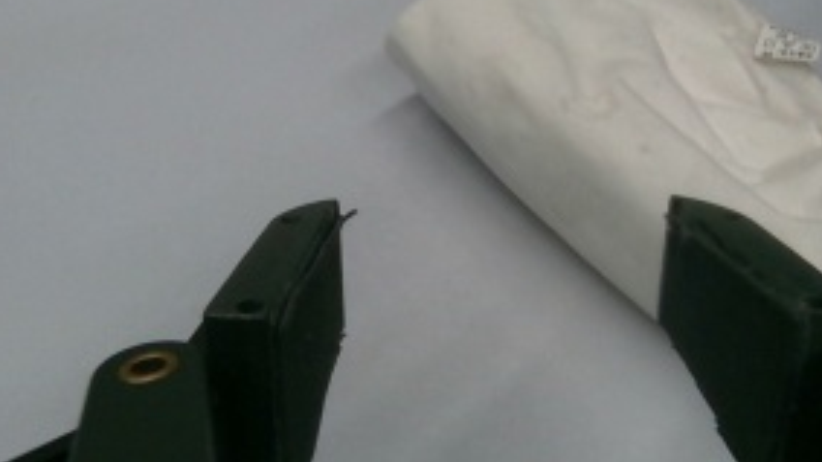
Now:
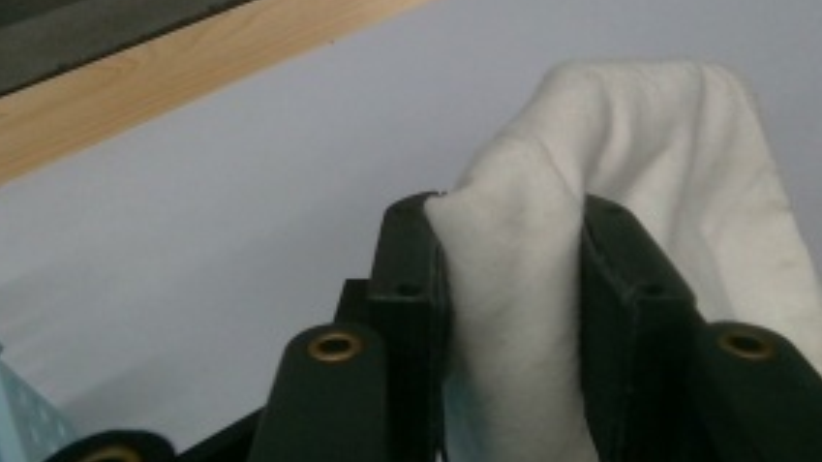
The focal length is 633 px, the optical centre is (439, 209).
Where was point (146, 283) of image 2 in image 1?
out of view
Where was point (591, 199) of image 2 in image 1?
moved
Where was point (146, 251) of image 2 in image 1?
out of view
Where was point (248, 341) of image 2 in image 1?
out of view
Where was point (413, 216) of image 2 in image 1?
on the gripper
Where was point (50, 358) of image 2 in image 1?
out of view
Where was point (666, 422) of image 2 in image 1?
on the gripper
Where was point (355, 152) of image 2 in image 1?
out of view
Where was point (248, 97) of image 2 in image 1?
out of view
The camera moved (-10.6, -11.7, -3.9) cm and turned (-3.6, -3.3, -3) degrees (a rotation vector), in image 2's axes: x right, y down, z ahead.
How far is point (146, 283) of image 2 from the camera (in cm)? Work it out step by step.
In image 1: out of view, so can't triangulate
Depth ~ 29.1 cm
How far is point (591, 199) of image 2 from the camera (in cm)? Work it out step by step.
In image 1: it moved, so can't triangulate
Depth ~ 10.4 cm
